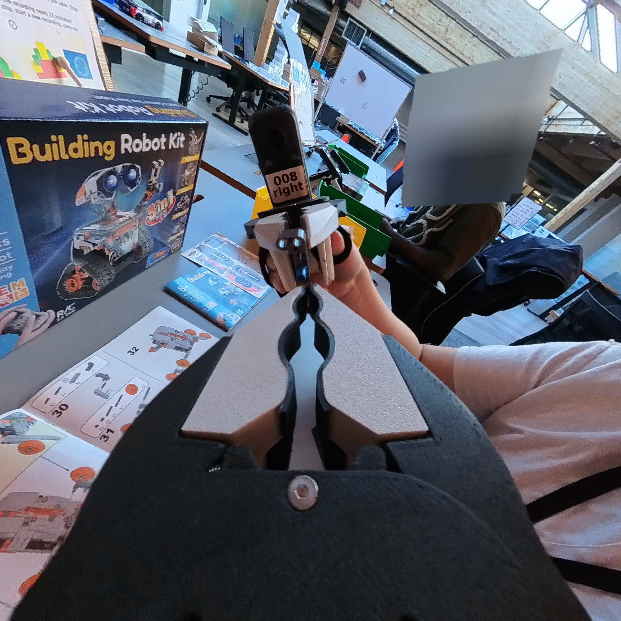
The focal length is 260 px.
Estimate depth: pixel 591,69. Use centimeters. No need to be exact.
Roughly 437 centimeters from the viewpoint.
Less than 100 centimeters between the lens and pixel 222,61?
Nope
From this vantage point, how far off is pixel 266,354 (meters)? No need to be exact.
It's about 0.09 meters away.
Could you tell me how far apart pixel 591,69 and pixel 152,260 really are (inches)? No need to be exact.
Best guess: 295 inches.
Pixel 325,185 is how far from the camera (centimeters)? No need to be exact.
Pixel 325,185 sits about 102 centimeters away.
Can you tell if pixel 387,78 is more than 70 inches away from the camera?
Yep
